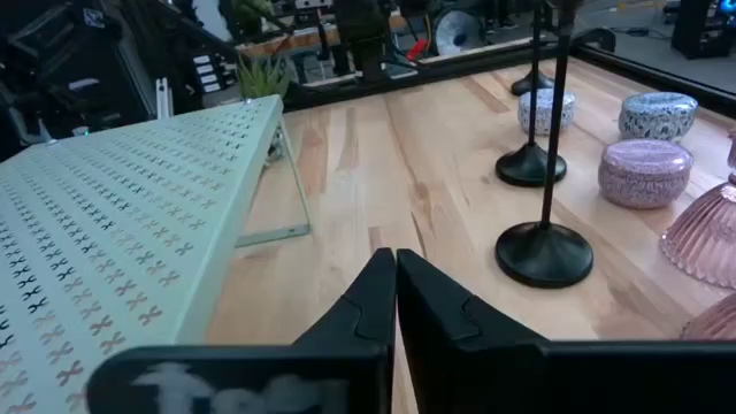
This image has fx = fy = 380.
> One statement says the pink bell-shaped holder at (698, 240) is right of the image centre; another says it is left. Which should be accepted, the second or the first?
The first.
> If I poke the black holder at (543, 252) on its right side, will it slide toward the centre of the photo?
Yes.
